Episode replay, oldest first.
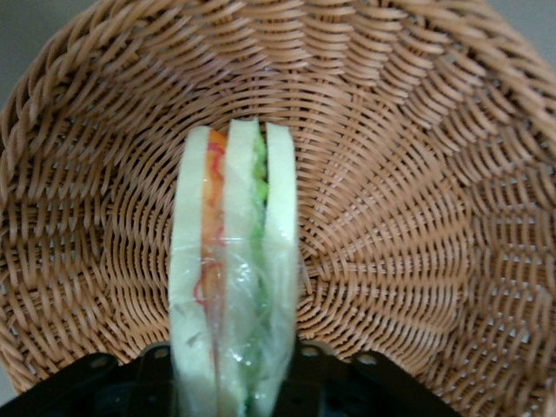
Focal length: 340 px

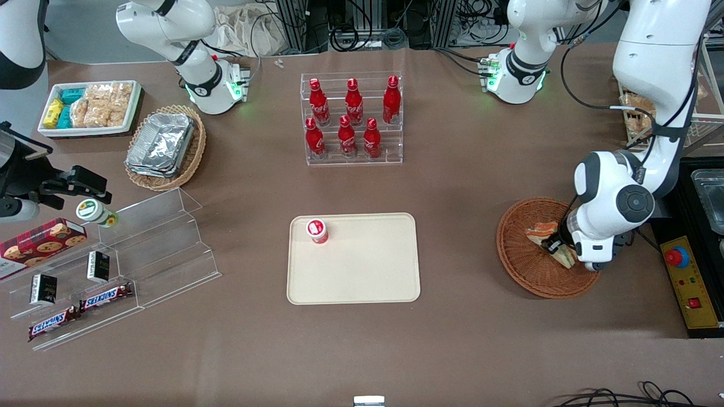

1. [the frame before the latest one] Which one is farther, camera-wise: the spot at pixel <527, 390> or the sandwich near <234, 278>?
It's the spot at pixel <527, 390>.
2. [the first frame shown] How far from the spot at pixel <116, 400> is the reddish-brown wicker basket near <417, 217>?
About 16 cm.
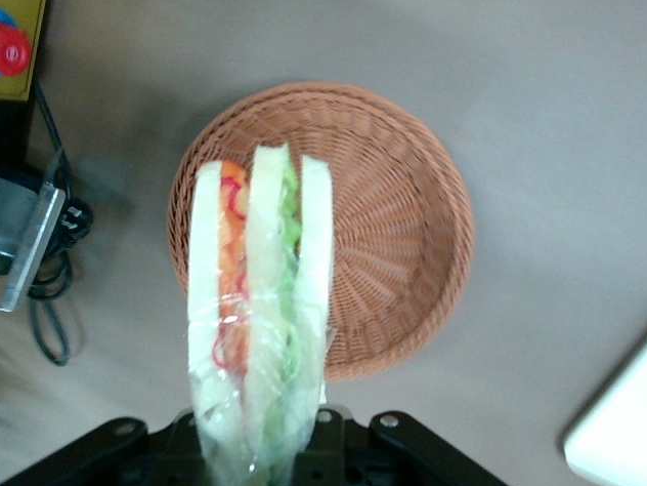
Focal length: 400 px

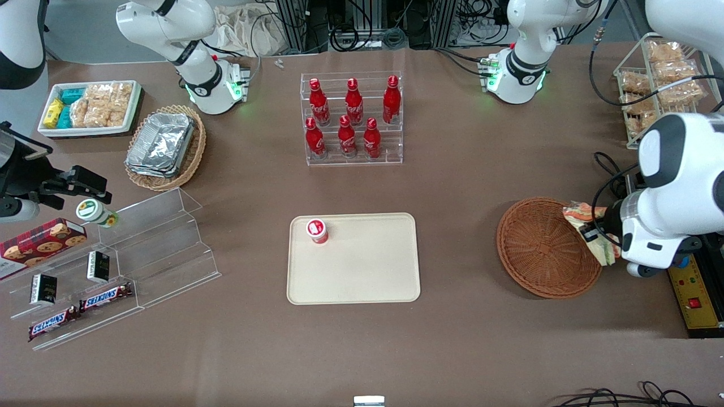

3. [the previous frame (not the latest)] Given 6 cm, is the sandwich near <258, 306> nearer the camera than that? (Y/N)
N
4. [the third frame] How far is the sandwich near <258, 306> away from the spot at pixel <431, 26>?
Best guess: 35 cm.
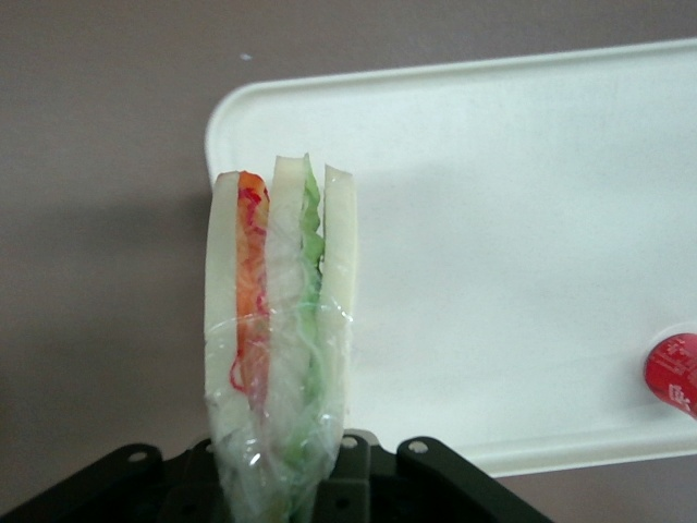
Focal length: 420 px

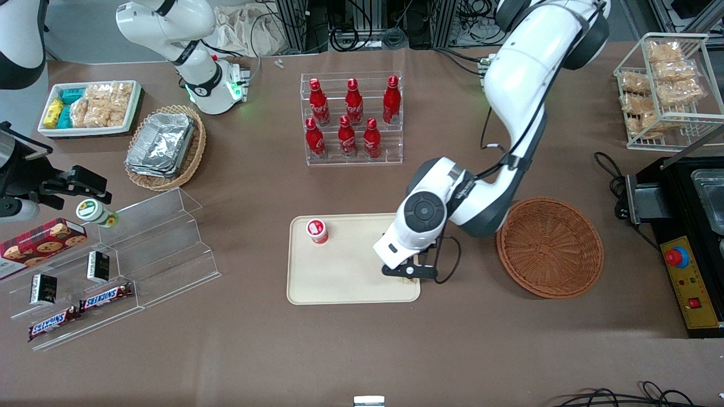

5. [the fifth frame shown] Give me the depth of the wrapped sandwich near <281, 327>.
About 12 cm.
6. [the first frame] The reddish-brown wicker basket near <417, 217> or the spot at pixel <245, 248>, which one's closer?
The spot at pixel <245, 248> is nearer the lens.
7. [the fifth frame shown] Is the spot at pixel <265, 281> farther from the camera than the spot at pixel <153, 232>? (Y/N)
N
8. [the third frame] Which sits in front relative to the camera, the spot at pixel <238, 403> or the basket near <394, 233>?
The spot at pixel <238, 403> is closest.
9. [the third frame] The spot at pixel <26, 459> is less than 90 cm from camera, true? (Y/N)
Y
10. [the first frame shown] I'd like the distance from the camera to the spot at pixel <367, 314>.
About 20 cm.
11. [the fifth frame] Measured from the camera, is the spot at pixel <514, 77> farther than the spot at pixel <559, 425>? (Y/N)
N
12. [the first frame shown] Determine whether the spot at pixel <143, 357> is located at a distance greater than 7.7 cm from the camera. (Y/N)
Y
